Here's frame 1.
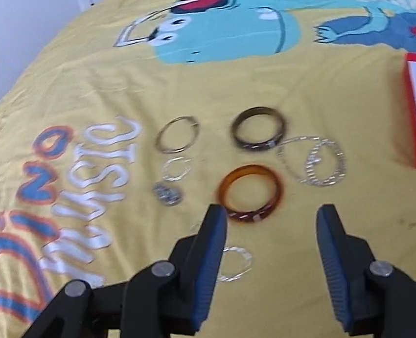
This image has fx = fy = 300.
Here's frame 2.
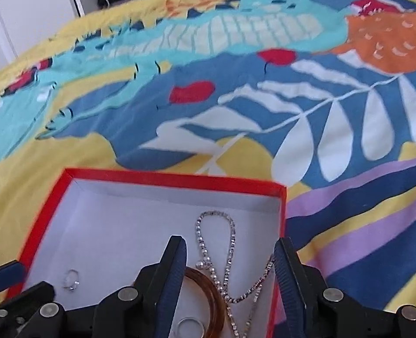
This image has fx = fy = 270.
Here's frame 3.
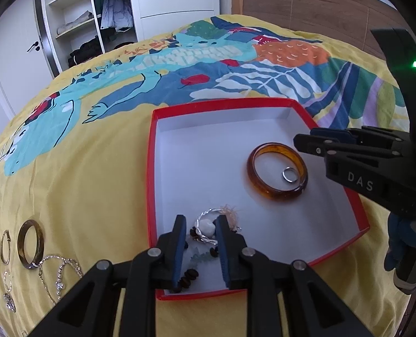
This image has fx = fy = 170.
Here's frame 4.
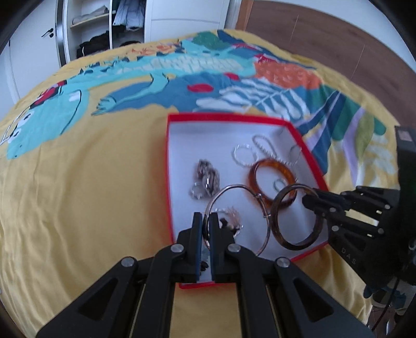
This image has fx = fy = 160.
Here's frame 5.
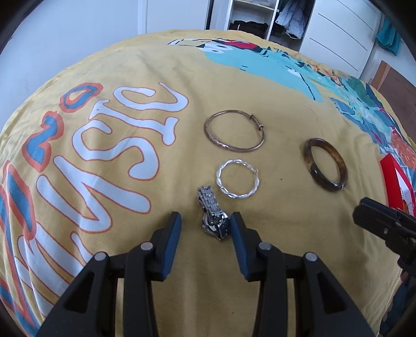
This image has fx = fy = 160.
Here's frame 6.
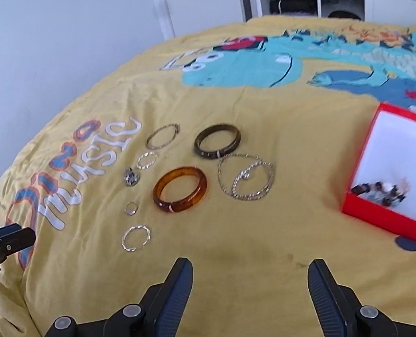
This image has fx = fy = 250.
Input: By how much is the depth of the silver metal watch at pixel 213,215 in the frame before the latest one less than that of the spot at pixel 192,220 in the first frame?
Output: 237 mm
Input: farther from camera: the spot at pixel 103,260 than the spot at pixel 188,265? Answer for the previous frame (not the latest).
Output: No
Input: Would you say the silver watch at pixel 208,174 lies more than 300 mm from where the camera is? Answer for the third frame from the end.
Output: No
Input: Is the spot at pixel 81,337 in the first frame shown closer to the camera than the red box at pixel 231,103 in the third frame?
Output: Yes
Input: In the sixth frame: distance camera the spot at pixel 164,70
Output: Around 746 mm
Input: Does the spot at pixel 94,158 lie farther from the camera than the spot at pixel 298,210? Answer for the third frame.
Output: Yes
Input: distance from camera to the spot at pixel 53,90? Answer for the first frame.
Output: Around 653 mm
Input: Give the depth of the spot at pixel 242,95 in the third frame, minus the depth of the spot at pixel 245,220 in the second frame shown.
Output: 61 mm
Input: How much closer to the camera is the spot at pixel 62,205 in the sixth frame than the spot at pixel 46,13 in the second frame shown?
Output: 1112 mm
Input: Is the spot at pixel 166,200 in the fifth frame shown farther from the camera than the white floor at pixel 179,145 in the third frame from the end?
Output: No
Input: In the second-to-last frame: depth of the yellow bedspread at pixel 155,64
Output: Around 236 mm
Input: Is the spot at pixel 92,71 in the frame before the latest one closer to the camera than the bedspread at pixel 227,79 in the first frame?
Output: Yes
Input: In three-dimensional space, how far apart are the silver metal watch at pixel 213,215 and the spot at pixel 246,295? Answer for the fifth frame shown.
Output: Around 63 mm
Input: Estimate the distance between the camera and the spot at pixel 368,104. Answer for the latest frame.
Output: Around 362 mm
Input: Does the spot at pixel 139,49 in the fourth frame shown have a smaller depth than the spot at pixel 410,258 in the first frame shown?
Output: No
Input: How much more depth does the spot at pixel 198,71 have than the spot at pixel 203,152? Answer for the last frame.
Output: Around 279 mm
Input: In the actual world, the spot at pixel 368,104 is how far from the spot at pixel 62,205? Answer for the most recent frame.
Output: Around 559 mm
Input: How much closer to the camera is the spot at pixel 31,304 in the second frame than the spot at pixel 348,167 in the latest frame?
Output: 150 mm
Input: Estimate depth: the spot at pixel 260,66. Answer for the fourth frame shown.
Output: Around 480 mm
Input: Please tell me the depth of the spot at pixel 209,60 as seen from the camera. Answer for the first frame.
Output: Around 545 mm
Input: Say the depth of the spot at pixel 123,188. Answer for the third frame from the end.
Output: Around 173 mm
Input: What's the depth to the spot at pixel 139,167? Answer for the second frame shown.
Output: Around 254 mm
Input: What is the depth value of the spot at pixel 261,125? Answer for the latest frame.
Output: Around 390 mm
